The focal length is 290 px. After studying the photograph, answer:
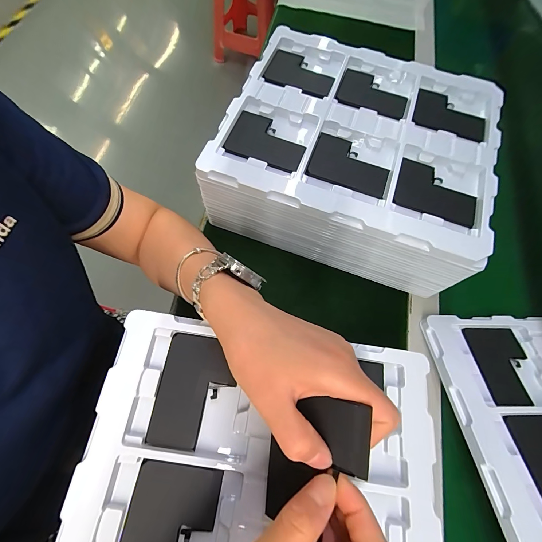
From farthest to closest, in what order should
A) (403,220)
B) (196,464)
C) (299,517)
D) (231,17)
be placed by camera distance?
(231,17), (403,220), (196,464), (299,517)

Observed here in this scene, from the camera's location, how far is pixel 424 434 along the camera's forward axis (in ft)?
0.795

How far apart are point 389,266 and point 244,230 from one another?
0.190 meters

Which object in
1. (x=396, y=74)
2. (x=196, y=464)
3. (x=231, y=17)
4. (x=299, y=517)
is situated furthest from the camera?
(x=231, y=17)

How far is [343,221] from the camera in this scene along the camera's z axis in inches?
11.77

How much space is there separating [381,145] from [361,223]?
0.391 feet

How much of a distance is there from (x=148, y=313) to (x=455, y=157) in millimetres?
378

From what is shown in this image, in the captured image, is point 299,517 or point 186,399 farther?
point 186,399

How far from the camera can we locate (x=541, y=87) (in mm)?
648

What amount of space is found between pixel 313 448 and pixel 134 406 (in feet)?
0.532

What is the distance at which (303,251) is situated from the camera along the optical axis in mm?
384

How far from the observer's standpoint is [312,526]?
0.477 ft

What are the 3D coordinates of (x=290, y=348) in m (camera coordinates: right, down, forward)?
(0.012, 0.048, 0.177)

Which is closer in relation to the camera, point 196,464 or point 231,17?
point 196,464

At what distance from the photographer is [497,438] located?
0.282 m

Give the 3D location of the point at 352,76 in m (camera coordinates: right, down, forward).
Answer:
(0.112, -0.265, 0.391)

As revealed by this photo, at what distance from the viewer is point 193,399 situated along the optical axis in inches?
9.76

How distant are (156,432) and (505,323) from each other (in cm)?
41.6

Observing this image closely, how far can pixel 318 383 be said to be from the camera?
0.168 m

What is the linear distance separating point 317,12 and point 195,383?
30.91 inches

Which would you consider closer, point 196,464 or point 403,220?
point 196,464

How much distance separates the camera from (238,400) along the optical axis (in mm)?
249

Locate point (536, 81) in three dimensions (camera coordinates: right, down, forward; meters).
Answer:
(0.601, -0.430, 0.648)
